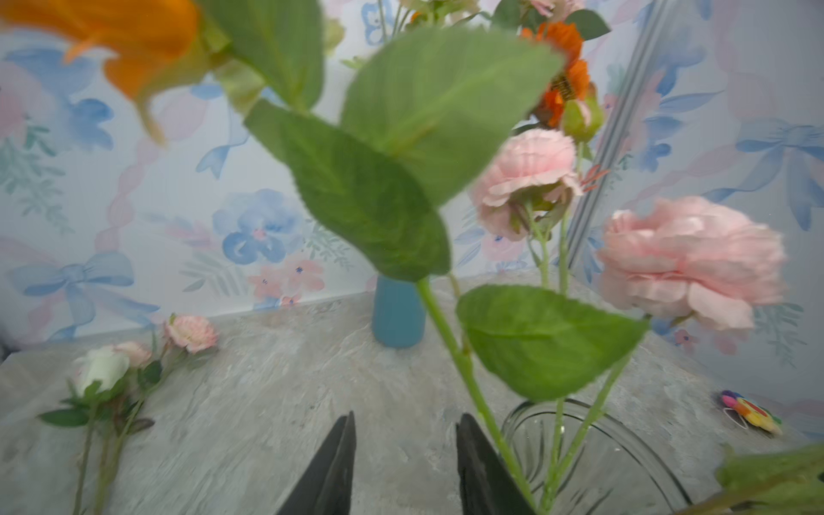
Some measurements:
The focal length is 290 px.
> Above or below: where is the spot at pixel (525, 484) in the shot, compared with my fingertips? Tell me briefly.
In the shot, the spot at pixel (525, 484) is below the fingertips.
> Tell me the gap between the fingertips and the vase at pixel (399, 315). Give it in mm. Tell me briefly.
The vase at pixel (399, 315) is 387mm away.
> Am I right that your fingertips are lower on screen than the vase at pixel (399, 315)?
Yes.
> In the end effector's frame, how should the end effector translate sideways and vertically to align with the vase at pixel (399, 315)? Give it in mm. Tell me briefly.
It's 5mm to the left and 199mm down.
